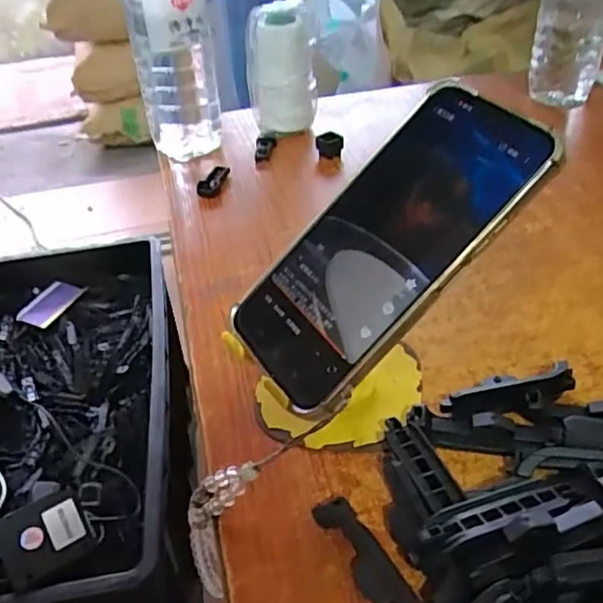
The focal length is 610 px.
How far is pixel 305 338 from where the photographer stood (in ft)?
0.969

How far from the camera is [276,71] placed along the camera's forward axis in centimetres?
57.7

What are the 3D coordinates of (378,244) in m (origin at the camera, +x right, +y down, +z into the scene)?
(0.037, -0.027, 0.290)

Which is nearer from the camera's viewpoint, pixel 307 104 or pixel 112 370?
pixel 307 104

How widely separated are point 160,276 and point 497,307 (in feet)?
2.150

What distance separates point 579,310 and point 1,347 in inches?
32.19

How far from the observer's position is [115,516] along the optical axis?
65.6 cm

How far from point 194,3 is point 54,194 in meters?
1.427

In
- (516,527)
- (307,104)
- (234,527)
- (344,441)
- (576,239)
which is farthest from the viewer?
(307,104)

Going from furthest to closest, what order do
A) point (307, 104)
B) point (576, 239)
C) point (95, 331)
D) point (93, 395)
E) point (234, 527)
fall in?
point (95, 331), point (93, 395), point (307, 104), point (576, 239), point (234, 527)

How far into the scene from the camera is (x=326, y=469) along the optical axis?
1.012ft

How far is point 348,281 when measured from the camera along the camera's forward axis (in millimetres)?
293

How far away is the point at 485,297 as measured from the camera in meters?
0.407

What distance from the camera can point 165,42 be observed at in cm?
51.3

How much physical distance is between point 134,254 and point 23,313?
0.633ft

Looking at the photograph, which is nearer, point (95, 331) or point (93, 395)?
point (93, 395)

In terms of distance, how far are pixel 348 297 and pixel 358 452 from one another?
0.084 m

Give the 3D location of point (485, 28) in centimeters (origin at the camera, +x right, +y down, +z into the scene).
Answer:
(29.9, -44.4, 99.1)

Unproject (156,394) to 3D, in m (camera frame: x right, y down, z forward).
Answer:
(-0.175, 0.112, 0.736)

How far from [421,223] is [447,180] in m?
0.025

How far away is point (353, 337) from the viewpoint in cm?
28.0

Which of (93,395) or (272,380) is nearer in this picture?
(272,380)

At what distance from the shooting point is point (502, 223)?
268 millimetres
